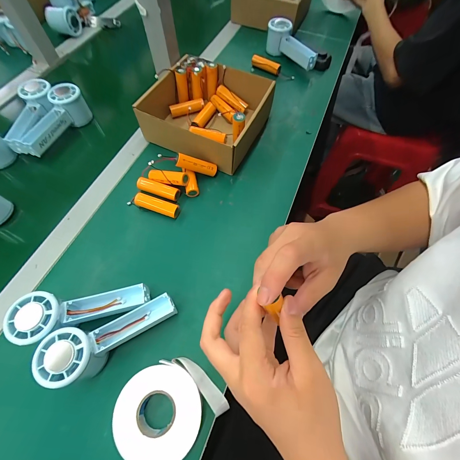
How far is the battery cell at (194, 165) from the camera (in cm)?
41.2
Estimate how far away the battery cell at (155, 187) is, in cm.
41.0
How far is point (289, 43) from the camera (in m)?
0.54
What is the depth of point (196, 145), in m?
0.42
